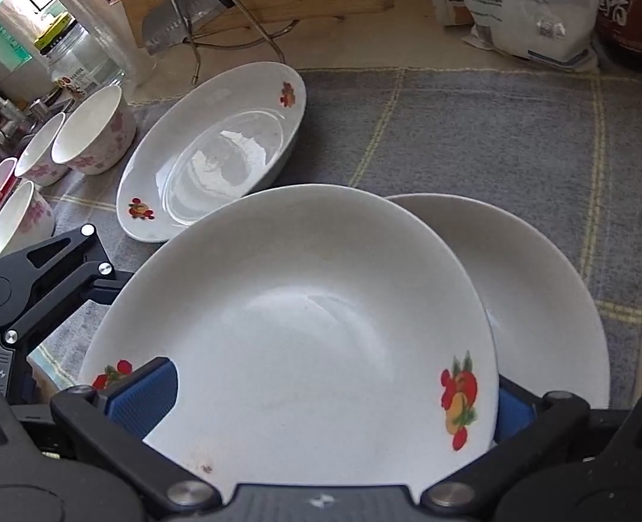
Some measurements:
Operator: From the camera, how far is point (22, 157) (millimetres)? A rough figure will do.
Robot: 524mm
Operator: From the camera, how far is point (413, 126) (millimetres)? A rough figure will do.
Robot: 280mm
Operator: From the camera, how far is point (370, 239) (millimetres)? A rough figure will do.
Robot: 158mm
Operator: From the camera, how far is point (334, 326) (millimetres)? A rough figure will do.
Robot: 165mm
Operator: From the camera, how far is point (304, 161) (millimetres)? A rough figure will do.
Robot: 308mm
